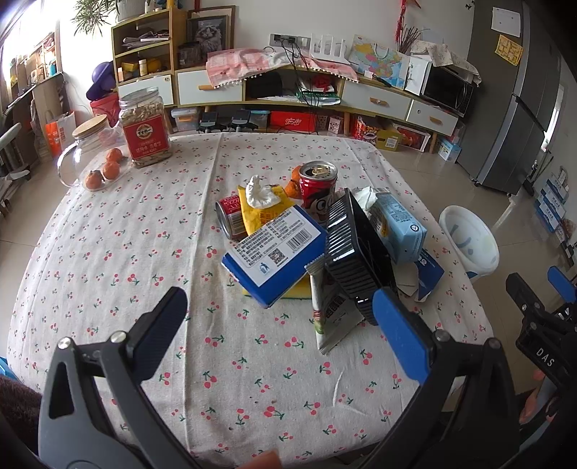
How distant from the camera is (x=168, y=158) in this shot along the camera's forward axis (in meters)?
0.402

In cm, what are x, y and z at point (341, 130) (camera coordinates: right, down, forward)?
(39.2, -61.1, 127.7)

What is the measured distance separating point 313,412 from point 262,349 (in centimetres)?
8.2

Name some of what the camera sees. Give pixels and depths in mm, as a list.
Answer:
- yellow packet [258,213]: 235 mm
- blue box [274,253]: 187 mm
- crumpled tissue [258,189]: 236 mm
- pale blue carton [399,227]: 223 mm
- cherry-print tablecloth [144,253]: 248 mm
- black plastic tray [355,253]: 146 mm

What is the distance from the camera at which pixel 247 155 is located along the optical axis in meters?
0.421

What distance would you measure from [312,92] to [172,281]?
1.195m

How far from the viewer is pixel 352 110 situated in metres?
1.122

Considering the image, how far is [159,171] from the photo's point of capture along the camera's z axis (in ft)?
1.201

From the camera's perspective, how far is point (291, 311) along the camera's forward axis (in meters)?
0.221

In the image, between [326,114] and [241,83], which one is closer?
[241,83]

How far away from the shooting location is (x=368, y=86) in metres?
1.000

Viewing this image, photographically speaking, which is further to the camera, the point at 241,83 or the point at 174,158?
the point at 241,83

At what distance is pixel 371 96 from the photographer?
1046mm

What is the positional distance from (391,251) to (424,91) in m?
1.339

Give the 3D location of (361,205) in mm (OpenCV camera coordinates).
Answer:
(100, -27, 257)

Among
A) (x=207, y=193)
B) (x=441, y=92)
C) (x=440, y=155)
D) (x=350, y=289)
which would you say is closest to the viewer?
(x=350, y=289)

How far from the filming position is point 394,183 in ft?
1.352

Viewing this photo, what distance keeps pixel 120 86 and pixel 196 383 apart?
1.424 meters
